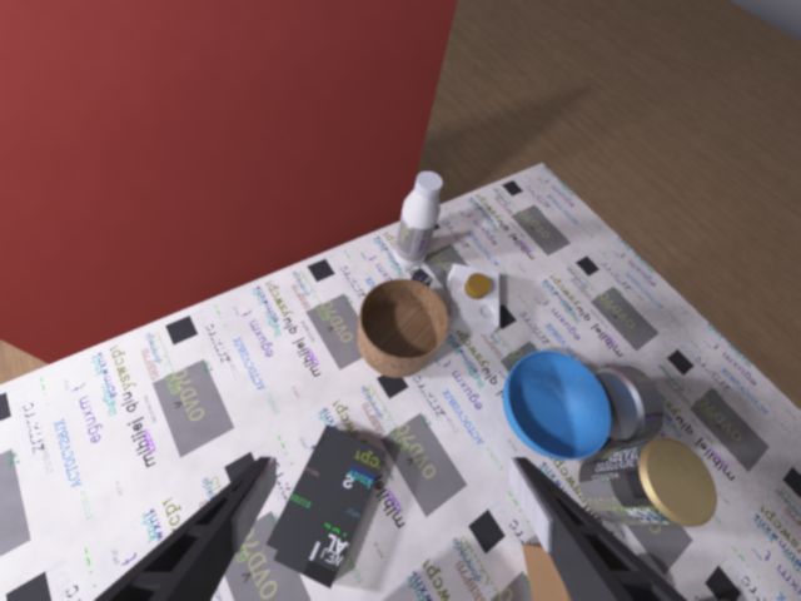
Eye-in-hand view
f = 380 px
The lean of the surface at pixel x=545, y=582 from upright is 0 degrees.
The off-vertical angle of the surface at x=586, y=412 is 30 degrees.
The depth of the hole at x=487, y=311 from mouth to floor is 5 millimeters.
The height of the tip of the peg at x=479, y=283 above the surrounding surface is 16 millimeters.
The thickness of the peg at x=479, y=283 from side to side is 31 millimeters.
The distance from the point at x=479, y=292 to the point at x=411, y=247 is 110 millimeters.
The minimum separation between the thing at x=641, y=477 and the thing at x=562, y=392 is 10 millimeters.
